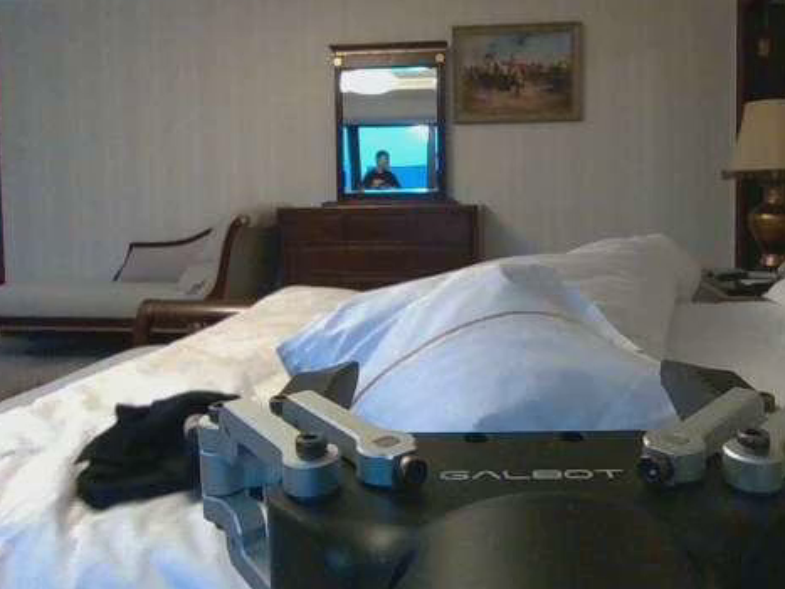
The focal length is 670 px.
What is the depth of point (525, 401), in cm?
63.1
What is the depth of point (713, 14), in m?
3.895
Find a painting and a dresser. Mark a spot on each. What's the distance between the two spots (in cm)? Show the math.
Painting: pixel (515, 71), depth: about 399.7 cm
Dresser: pixel (358, 246), depth: about 365.0 cm
Offset across the image: about 136.2 cm
Depth offset = 399.7 - 365.0 = 34.7 cm
Distance = sqrt(offset across the image^2 + depth offset^2) = sqrt(136.2^2 + 34.7^2) = 140.6 cm
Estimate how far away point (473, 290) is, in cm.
77.4
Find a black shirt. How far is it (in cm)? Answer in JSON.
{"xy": [377, 179], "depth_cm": 407.0}
